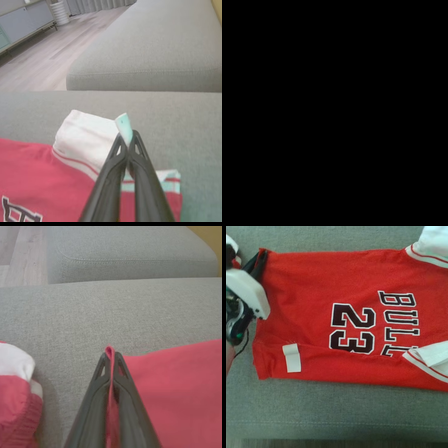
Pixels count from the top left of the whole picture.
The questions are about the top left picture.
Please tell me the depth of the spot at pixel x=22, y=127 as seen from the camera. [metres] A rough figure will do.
0.31 metres.
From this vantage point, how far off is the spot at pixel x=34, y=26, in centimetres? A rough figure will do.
251 centimetres.
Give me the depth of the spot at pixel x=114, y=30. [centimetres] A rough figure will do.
72 centimetres.
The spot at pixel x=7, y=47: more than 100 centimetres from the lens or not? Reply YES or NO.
YES.
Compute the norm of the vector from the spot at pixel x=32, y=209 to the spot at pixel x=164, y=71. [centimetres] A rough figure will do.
41 centimetres.
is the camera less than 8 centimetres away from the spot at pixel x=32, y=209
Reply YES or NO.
NO.
